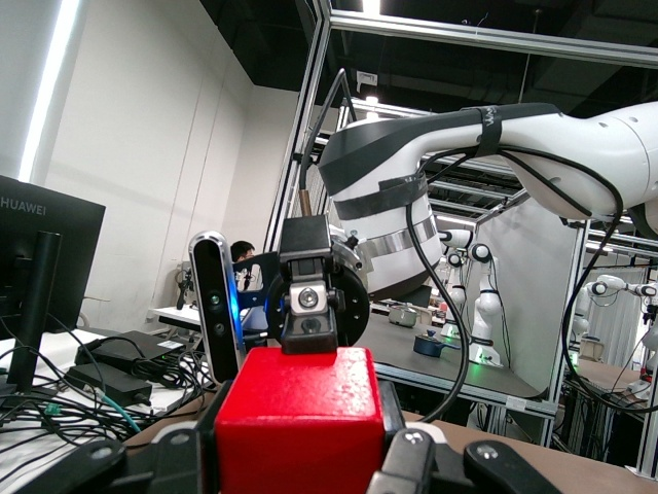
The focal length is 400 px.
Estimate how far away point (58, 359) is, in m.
0.981
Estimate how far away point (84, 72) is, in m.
2.344
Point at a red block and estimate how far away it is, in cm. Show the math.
Location: (300, 421)
Edges: (216, 420), (382, 420)
Size in pixels = 382 - 216 = 166 px
Real size: about 4.8 cm
Distance from the camera = focal length * real size / size in pixels = 400 * 4.8 / 166 = 11.6 cm
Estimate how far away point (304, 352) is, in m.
0.153
